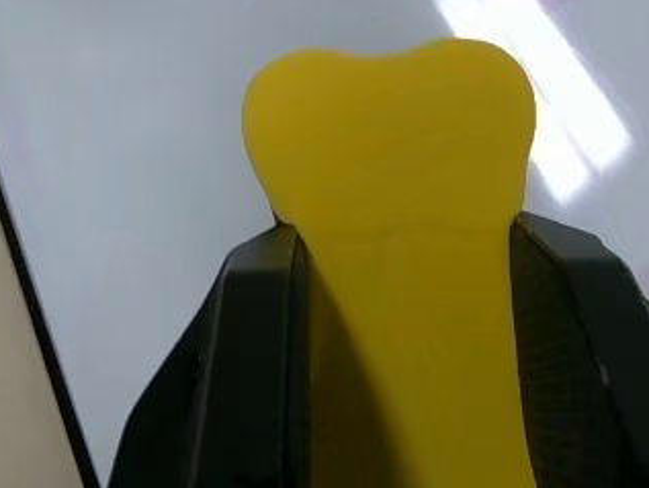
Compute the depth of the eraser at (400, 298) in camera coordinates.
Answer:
around 3.9 inches
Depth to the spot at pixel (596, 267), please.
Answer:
around 3.1 inches
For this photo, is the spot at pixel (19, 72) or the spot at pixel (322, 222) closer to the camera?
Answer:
the spot at pixel (322, 222)
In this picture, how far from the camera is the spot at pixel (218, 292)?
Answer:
around 3.2 inches
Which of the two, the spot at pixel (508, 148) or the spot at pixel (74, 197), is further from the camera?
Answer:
the spot at pixel (74, 197)
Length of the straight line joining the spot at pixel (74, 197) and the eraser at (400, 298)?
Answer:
around 6.0 inches
